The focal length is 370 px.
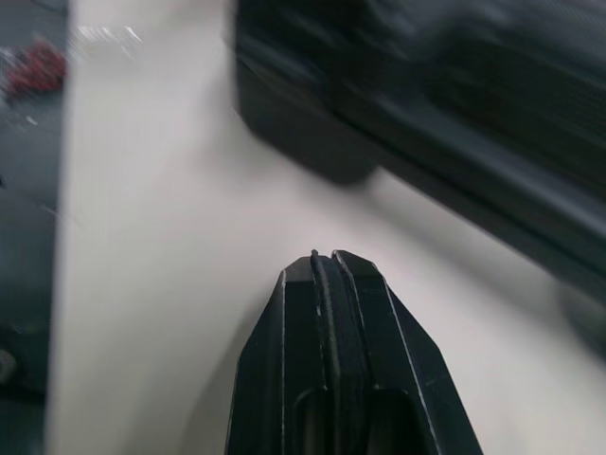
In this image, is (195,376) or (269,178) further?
(269,178)

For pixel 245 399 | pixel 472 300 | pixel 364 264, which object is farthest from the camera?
pixel 472 300

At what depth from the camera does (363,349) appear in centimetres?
6.1

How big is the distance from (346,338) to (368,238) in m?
0.07

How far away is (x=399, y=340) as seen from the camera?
0.06 meters

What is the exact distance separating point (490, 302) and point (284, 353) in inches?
3.31

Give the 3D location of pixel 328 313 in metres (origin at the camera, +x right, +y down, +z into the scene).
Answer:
(0.004, 0.015, 0.067)

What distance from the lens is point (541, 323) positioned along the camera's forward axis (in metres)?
0.12

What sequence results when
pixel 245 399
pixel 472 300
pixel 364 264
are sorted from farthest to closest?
1. pixel 472 300
2. pixel 364 264
3. pixel 245 399

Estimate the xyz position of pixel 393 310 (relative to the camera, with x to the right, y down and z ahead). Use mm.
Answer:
(16, 15, 68)

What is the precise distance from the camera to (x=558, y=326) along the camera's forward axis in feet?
0.39

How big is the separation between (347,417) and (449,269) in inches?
3.06

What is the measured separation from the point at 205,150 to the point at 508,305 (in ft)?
0.39

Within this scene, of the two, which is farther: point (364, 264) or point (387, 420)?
point (364, 264)

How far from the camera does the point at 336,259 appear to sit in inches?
3.33

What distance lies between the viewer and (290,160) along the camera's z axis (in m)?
0.14

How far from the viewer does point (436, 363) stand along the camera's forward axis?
0.06 m

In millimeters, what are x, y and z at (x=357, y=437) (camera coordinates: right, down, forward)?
(8, 31, 56)

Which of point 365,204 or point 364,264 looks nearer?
point 364,264

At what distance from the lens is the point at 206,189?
5.18 inches

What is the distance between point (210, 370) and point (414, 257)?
2.79 inches

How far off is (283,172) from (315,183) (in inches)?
0.50

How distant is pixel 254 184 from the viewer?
0.14 m
